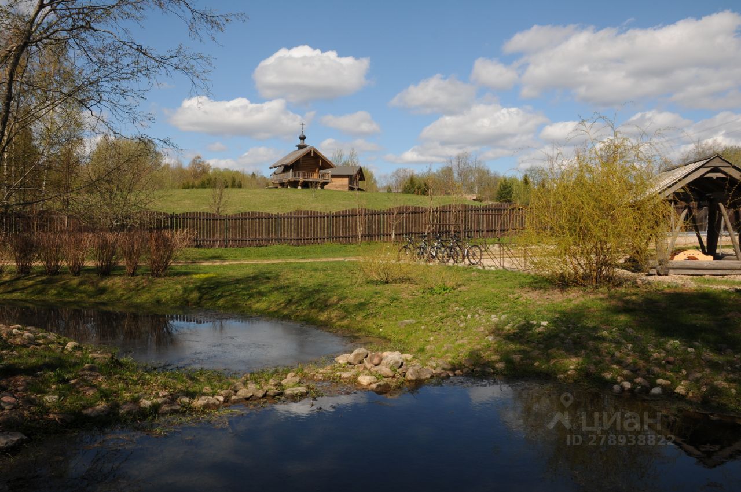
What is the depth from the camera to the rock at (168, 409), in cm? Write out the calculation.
Edge pixels: (158, 409), (182, 408)
Physical size parallel to the image plane: about 27.3 cm
Size in the image = sqrt((182 - 158)^2 + (409 - 408)^2) = 24 px
Focal length: about 550 px
Distance = focal length * physical size / size in the image = 550 * 27.3 / 24 = 625.6 cm
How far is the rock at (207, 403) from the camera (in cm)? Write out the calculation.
Edge pixels: (191, 402), (220, 402)
Physical size parallel to the image plane: about 35.0 cm
Size in the image = 220 - 191 = 29 px
Distance = focal length * physical size / size in the image = 550 * 35.0 / 29 = 663.8 cm
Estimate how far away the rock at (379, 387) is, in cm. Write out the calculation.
Edge pixels: (370, 389), (390, 385)
Physical size parallel to the image plane: about 29.3 cm
Size in the image = sqrt((390 - 370)^2 + (389 - 385)^2) = 20 px
Distance = focal length * physical size / size in the image = 550 * 29.3 / 20 = 805.8 cm
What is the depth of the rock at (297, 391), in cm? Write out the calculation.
Edge pixels: (283, 393), (307, 390)
Physical size parallel to the image plane: about 32.3 cm
Size in the image = sqrt((307 - 283)^2 + (393 - 390)^2) = 24 px
Distance = focal length * physical size / size in the image = 550 * 32.3 / 24 = 740.2 cm
